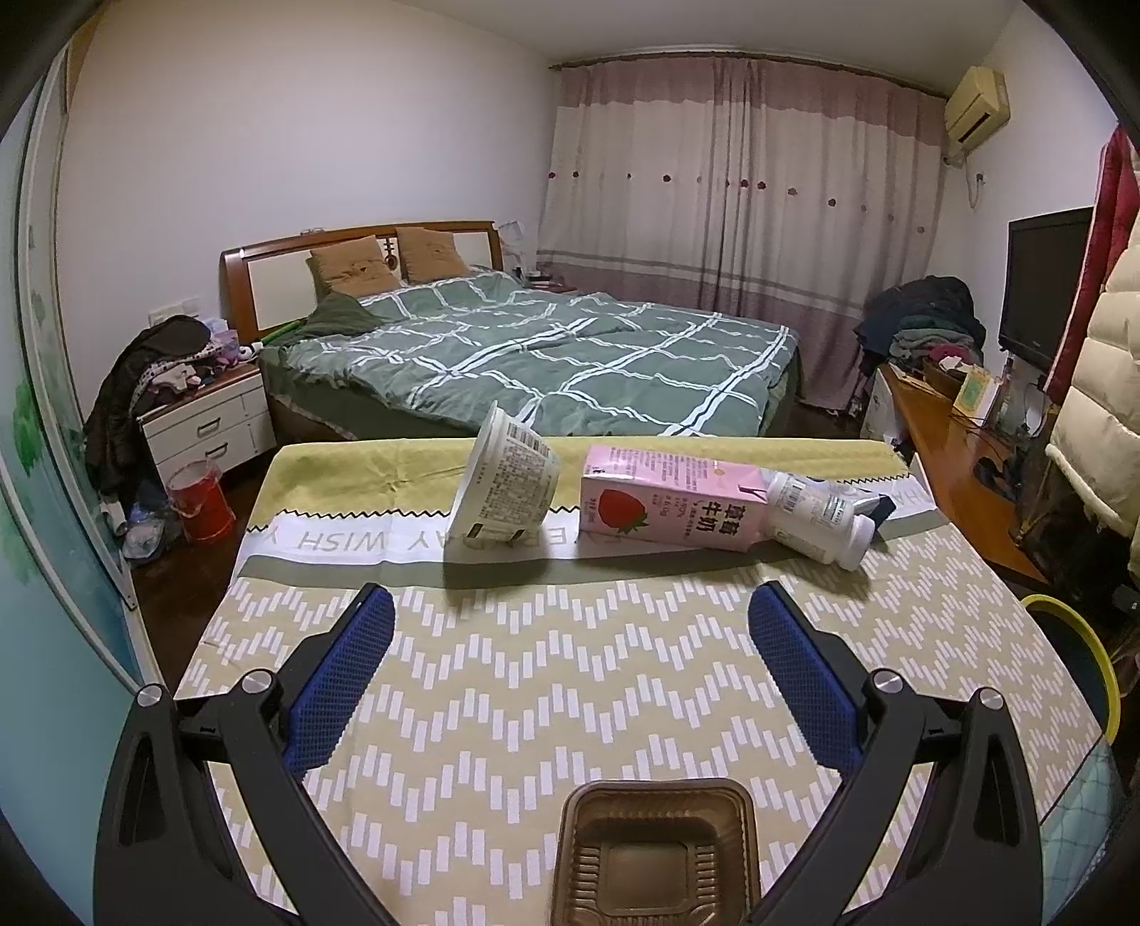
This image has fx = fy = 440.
1. If you covered the left half of this photo with your hand, would most of the white plastic bottle seen at (x=817, y=522) still be visible?
yes
2. Is it false that the red bucket seen at (x=199, y=503) sits left of the photo's centre?
no
